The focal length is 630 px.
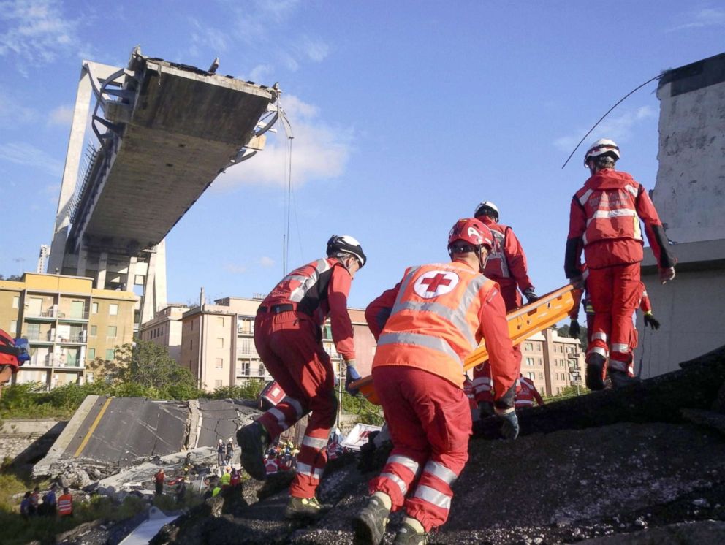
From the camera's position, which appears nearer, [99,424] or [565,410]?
[565,410]

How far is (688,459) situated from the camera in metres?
3.10

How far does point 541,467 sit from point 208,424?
1058 inches

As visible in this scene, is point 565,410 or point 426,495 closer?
point 426,495

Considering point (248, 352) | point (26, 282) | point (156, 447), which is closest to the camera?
point (156, 447)

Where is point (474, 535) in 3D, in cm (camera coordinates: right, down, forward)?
(54, 127, 302)

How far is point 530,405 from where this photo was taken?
5.82m

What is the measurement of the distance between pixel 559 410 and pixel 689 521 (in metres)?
1.43

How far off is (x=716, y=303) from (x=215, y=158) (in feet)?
131

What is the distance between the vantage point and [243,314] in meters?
65.4

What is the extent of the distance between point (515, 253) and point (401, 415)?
9.64ft

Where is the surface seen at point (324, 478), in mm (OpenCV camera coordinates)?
(-293, 1576, 4789)

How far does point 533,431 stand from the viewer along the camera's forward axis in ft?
13.3

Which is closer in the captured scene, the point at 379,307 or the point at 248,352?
the point at 379,307

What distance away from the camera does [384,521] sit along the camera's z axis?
272 cm

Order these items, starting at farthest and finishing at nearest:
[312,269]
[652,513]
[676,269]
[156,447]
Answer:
[156,447]
[676,269]
[312,269]
[652,513]

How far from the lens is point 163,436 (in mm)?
25766

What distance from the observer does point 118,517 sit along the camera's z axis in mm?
7059

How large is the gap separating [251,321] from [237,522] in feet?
209

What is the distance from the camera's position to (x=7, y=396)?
33.8m

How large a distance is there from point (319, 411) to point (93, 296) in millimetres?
57379

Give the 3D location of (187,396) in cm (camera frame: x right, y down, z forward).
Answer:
(-1229, 870, 4406)

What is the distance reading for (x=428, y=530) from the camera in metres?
2.83
